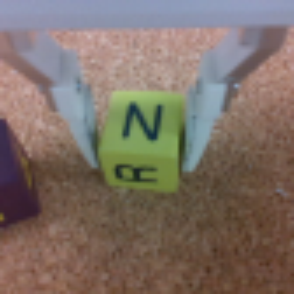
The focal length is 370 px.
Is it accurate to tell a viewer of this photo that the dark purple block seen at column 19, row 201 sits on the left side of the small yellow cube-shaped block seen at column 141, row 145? yes
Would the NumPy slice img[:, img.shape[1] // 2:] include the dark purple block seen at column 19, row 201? no
